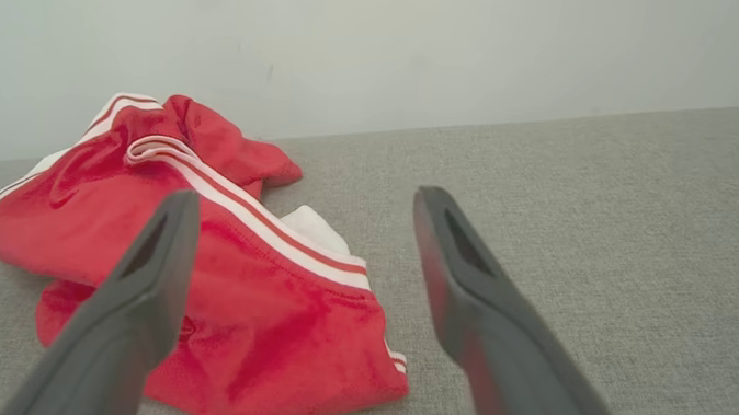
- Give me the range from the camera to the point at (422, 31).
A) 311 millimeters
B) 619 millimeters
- B
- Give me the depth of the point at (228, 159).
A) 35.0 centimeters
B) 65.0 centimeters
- A
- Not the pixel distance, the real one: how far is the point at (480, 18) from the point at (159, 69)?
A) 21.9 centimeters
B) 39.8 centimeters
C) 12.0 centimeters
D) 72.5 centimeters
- B
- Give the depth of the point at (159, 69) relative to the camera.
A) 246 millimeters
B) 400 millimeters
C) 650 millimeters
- C
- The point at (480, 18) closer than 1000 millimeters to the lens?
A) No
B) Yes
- B
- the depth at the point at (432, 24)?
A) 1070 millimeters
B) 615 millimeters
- B
